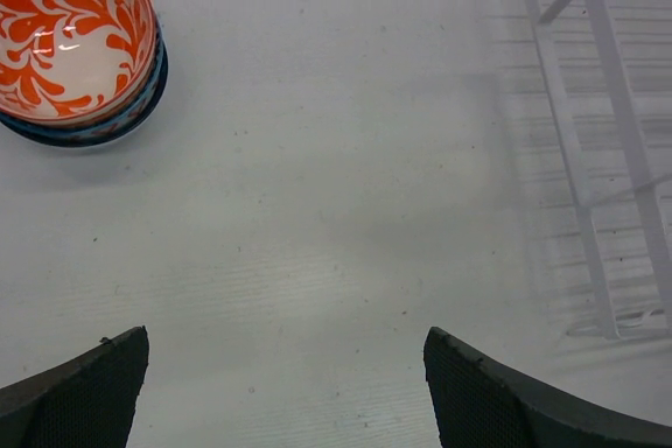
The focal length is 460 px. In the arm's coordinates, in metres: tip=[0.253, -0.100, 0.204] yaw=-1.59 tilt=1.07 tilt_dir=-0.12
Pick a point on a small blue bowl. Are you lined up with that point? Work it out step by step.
Small blue bowl: at (79, 137)
Spot straight below the gripper: (241, 372)
Offset right in the image ≈ -0.109 m
Offset up in the image ≈ 0.140 m
Image right, in the arm's axes = (cos(yaw), sin(yaw)) = (cos(-1.59), sin(-1.59)) = (-0.019, -1.000)
Image up, in the arm's axes = (-sin(yaw), cos(yaw)) = (1.000, -0.019)
Move = offset right × image right + offset up × image up = -0.109 × (-0.019, -1.000) + 0.140 × (1.000, -0.019) = (0.142, 0.106) m
Goal = tip + move = (0.253, -0.100) + (0.142, 0.106) = (0.395, 0.006) m
Distance to move = √(0.142² + 0.106²) = 0.177 m
Lined up (within 0.02 m)? 0.177 ≥ 0.02, so no
